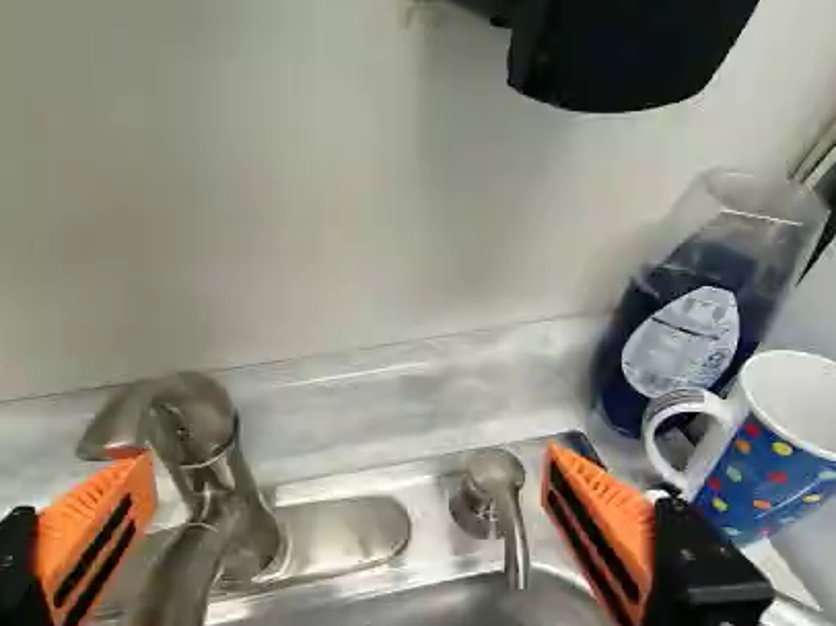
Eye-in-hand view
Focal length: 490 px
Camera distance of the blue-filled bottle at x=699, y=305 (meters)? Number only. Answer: 0.315
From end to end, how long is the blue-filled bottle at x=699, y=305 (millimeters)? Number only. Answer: 208
